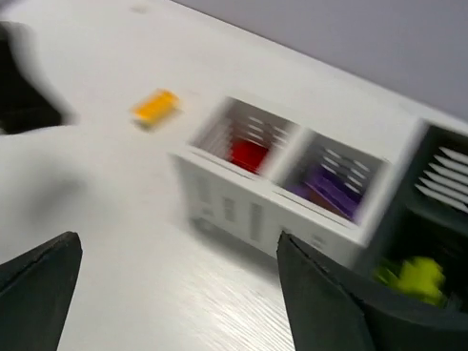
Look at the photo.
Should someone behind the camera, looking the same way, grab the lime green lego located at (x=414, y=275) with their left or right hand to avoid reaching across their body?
Right

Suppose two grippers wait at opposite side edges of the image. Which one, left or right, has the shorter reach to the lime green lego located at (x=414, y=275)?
Right

